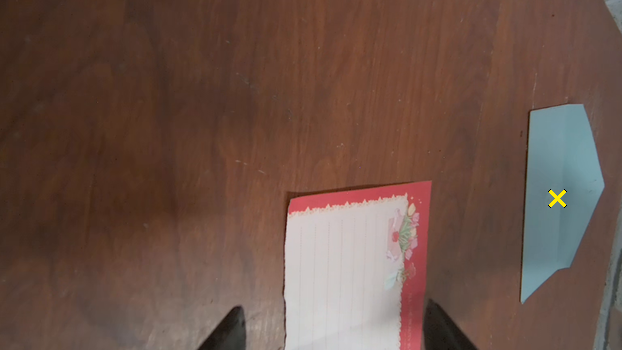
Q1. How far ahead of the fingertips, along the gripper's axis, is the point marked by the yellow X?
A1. 0.243 m

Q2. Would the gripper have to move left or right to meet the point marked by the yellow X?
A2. right

